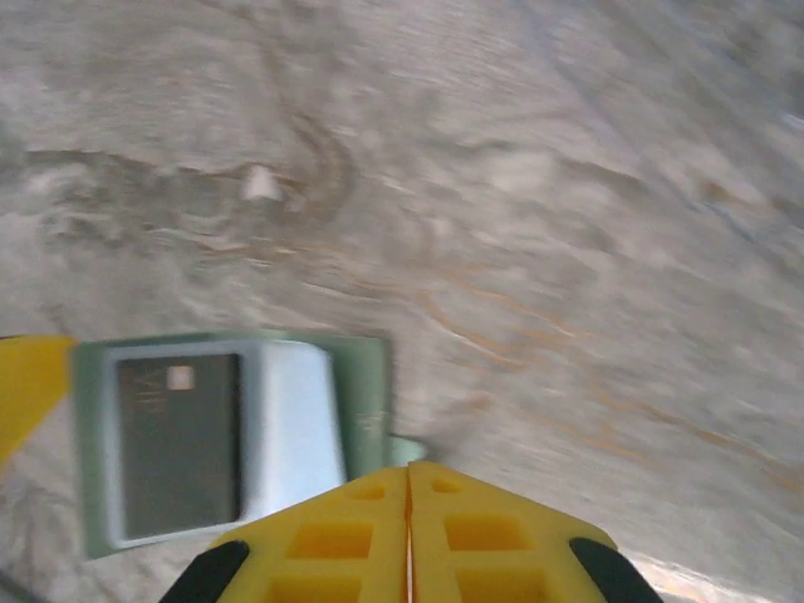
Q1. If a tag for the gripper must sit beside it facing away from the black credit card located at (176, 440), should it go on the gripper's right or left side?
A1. Right

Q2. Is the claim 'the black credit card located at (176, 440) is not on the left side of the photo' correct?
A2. No

